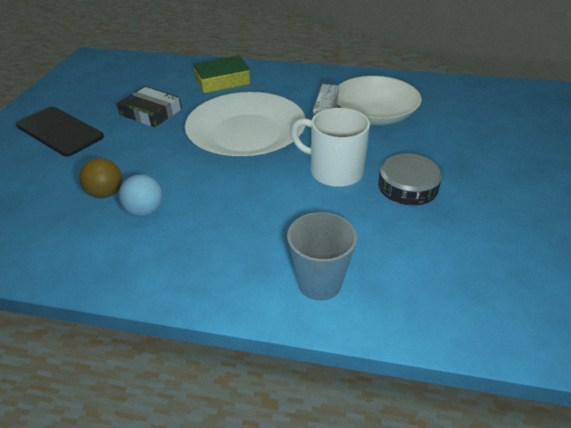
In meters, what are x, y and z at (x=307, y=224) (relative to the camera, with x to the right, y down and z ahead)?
(0.025, 0.012, 0.538)

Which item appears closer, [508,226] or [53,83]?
[508,226]

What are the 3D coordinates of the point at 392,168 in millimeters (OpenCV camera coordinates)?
(149, -64, 668)

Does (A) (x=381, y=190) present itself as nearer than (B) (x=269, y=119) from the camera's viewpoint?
Yes

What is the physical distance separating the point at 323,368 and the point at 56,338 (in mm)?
907

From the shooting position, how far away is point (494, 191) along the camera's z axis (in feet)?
2.234

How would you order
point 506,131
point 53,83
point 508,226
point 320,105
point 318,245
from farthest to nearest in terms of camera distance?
point 53,83 → point 506,131 → point 320,105 → point 508,226 → point 318,245

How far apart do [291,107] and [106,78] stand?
0.408 m

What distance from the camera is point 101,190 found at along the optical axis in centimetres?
65.2

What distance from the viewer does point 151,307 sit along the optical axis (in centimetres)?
54.1

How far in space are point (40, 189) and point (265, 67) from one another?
0.506 m

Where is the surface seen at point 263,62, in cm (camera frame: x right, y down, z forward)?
(-4.6, -31.9, 100.4)

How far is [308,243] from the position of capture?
554 millimetres

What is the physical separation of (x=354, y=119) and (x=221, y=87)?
327 millimetres

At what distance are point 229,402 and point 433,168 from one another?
3.510 feet

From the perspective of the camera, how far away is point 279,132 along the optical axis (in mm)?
797

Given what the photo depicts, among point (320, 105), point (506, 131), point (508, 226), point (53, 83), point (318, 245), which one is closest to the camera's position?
point (318, 245)

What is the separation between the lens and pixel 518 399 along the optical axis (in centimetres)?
143.4

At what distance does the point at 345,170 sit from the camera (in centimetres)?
67.6

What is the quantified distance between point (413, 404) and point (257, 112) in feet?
3.429

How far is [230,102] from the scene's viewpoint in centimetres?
84.9

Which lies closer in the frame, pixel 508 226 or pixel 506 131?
pixel 508 226

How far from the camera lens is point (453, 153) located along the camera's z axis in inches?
29.54
